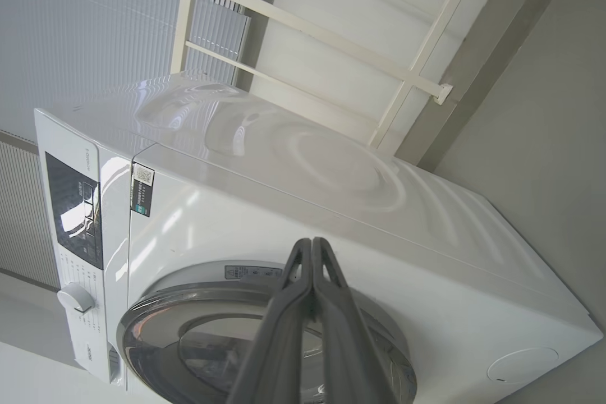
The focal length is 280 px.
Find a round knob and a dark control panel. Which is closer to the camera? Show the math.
Round knob: pixel (76, 297), depth ~ 42.3 cm
Dark control panel: pixel (79, 210), depth ~ 34.0 cm
Comparison: 34.0 < 42.3
Answer: dark control panel
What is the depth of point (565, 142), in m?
0.570
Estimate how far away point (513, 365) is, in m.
0.395
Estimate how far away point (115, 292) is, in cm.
41.9
